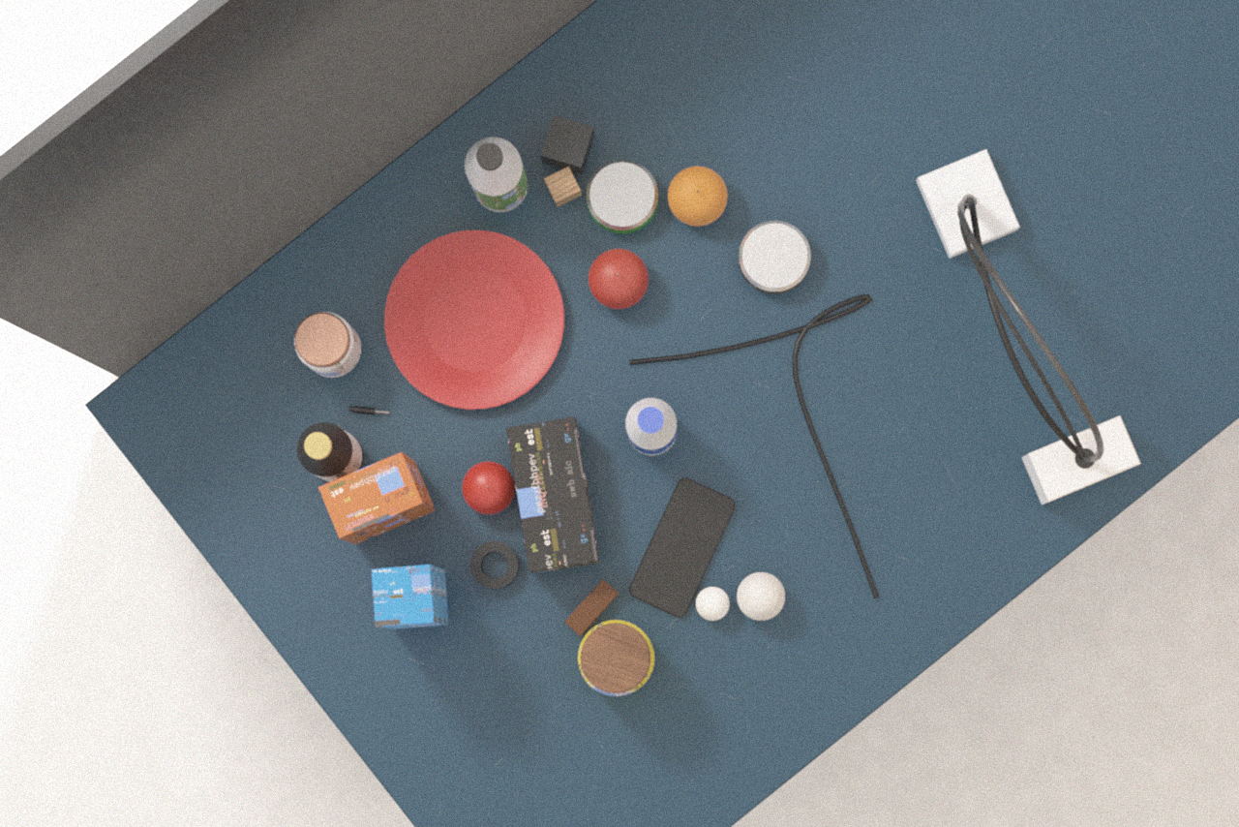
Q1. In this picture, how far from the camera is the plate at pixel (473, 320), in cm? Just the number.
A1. 346

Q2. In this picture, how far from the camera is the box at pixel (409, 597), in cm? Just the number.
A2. 323

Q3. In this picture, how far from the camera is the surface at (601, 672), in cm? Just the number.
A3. 330

